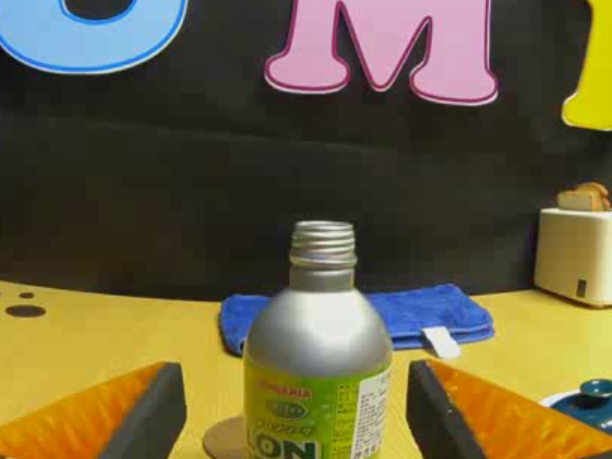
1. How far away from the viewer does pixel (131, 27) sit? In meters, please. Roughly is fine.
Around 0.54 meters.
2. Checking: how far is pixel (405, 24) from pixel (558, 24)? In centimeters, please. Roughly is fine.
That's roughly 31 centimeters.
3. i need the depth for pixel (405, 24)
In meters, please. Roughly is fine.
I'd say 0.62 meters.
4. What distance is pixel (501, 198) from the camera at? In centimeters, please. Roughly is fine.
Estimated at 75 centimeters.
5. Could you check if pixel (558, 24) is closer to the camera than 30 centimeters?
no
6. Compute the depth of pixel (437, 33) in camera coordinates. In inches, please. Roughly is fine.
25 inches or so.
